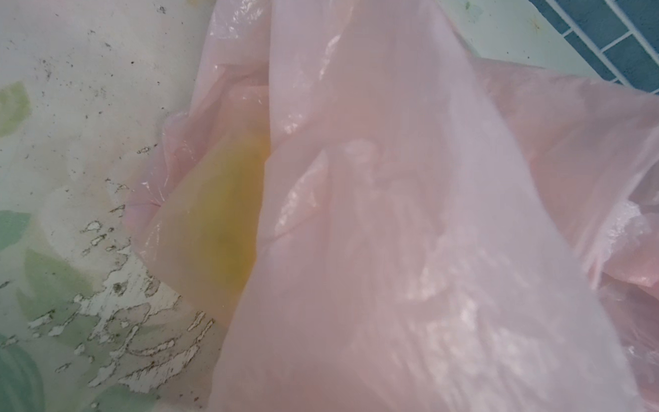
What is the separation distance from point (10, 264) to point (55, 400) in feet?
0.188

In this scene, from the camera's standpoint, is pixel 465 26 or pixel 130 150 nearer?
pixel 130 150

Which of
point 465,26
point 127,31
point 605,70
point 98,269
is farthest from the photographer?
point 605,70

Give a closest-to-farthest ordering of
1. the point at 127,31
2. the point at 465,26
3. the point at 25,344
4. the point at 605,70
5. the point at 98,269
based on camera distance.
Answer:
the point at 25,344 → the point at 98,269 → the point at 127,31 → the point at 465,26 → the point at 605,70

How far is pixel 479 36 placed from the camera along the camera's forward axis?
0.434 m

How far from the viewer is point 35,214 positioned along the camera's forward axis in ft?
0.455

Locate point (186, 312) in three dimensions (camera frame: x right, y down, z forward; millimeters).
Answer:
(-72, 50, 156)

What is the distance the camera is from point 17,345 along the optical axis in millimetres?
117

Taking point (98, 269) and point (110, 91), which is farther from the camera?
point (110, 91)

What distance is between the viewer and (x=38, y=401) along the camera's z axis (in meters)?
0.114

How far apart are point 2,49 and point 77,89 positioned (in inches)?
1.32

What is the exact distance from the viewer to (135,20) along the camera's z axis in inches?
7.96

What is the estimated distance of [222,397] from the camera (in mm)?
81

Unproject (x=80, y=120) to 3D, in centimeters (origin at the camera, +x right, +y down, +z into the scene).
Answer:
(-12.6, -4.0, 16.4)

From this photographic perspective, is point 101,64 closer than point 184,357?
No

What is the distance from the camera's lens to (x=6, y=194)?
0.136 meters

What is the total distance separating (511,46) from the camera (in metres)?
0.475

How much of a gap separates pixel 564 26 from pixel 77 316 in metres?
0.705

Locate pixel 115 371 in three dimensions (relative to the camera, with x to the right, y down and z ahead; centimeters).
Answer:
(-9.6, 6.8, 13.1)

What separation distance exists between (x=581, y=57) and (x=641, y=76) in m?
0.120

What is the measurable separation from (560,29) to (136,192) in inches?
25.76

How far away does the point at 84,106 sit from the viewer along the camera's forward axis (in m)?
0.168

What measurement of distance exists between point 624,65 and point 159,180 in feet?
2.399
